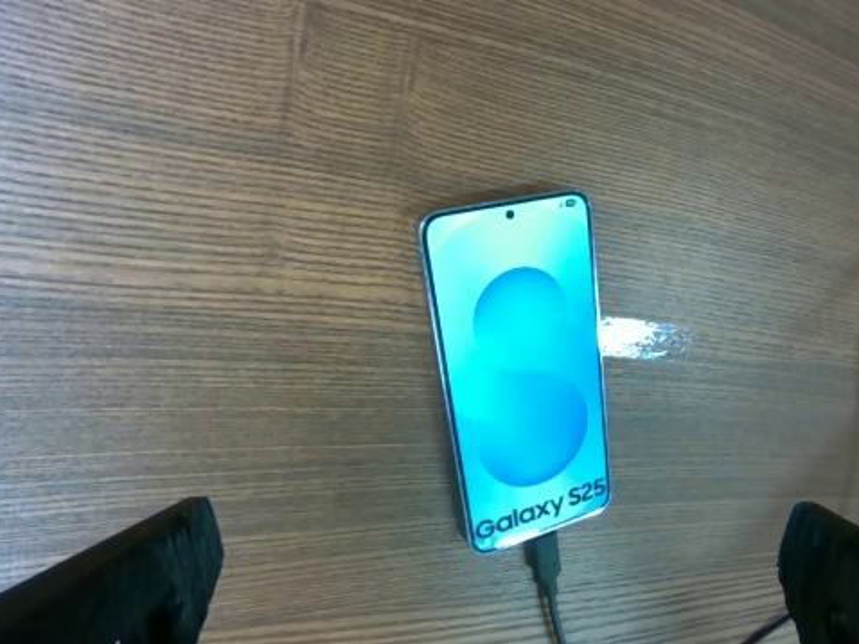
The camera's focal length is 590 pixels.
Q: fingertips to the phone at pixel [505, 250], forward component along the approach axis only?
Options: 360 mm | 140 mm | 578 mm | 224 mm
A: 140 mm
